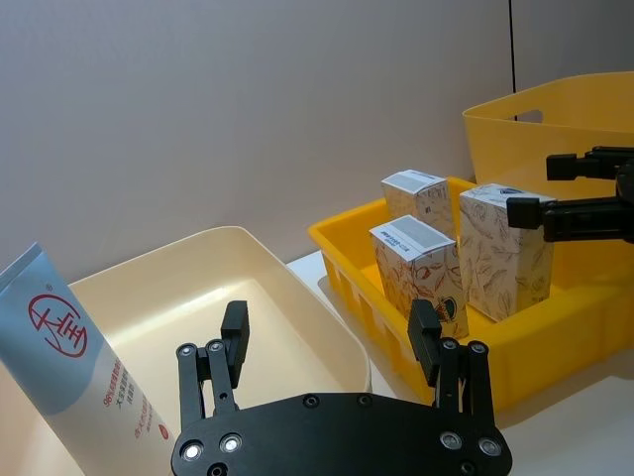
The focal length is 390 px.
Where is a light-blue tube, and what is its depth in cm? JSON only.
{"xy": [68, 357], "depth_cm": 19.4}
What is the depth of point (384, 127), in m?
0.508
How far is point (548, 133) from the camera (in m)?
0.374
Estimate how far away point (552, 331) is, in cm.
21.7
